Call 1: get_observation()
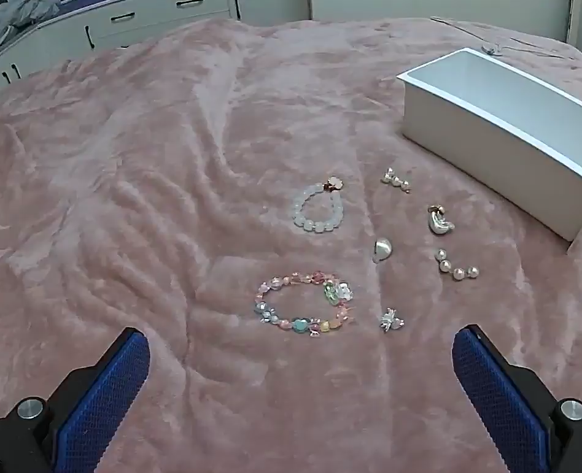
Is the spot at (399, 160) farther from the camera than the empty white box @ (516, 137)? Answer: Yes
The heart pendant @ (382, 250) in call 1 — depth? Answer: 0.373 m
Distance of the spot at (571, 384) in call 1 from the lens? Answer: 0.265 m
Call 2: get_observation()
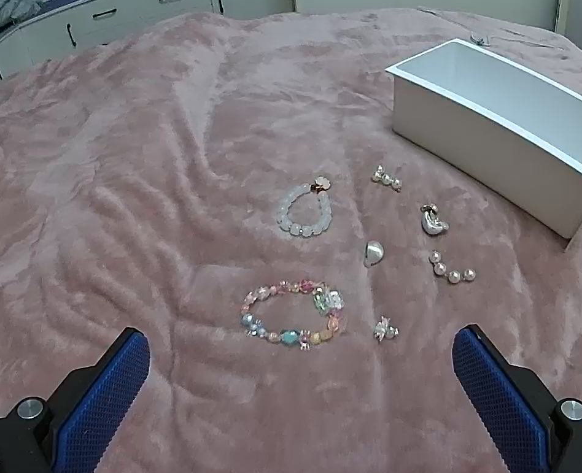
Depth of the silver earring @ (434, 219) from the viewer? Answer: 0.379 m
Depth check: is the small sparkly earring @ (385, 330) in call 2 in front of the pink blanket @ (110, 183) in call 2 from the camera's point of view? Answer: Yes
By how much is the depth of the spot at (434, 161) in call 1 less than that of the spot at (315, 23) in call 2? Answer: 0.300 m
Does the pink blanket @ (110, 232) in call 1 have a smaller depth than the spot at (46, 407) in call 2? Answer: No
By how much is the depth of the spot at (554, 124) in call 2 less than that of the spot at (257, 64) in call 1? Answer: 0.238 m
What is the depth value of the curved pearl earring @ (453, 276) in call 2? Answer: 0.337 m
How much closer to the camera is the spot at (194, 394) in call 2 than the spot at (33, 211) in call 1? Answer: 0.179 m
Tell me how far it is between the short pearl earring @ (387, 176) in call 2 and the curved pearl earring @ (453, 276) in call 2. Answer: 0.140 m
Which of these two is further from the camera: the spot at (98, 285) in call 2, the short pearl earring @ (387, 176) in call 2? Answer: The short pearl earring @ (387, 176) in call 2
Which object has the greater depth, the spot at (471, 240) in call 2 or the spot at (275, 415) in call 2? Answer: The spot at (471, 240) in call 2
